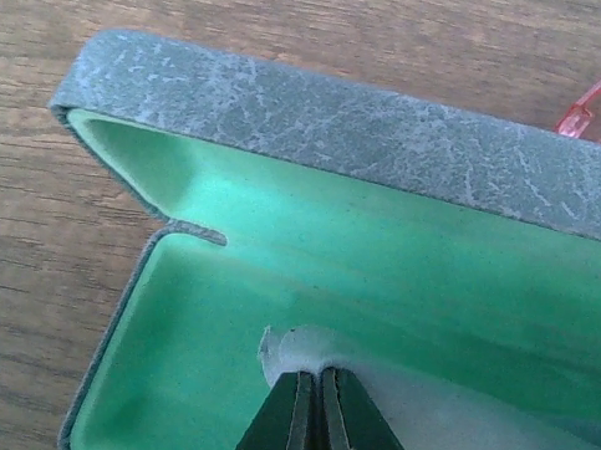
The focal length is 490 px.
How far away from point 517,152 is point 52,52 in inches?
7.03

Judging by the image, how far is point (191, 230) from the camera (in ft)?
0.427

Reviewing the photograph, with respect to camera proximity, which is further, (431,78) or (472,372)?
(431,78)

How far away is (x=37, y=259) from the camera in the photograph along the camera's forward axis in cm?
15.4

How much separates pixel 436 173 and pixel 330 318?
0.234ft

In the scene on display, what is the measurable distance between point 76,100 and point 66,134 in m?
0.110

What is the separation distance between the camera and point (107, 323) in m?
0.146

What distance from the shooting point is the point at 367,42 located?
0.613 ft

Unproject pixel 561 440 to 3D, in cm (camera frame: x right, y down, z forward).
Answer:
(6.4, 5.3, 11.7)

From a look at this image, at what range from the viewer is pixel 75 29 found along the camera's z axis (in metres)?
0.189

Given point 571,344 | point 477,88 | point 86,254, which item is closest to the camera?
point 571,344

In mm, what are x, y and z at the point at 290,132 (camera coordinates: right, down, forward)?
(-1, -13, 71)

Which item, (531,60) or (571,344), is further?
(531,60)

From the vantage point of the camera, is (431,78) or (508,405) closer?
(508,405)

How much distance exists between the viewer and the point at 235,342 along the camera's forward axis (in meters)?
0.131

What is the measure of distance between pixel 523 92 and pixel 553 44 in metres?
0.029

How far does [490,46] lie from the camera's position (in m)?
0.186

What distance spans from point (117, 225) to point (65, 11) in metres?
0.097

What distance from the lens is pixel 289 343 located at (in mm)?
128

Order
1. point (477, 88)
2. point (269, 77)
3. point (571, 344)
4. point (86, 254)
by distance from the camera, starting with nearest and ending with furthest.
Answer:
point (269, 77), point (571, 344), point (86, 254), point (477, 88)

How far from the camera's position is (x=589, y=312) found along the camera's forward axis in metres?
0.105

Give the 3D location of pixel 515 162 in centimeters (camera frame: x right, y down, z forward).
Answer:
(3.1, -0.9, 6.9)
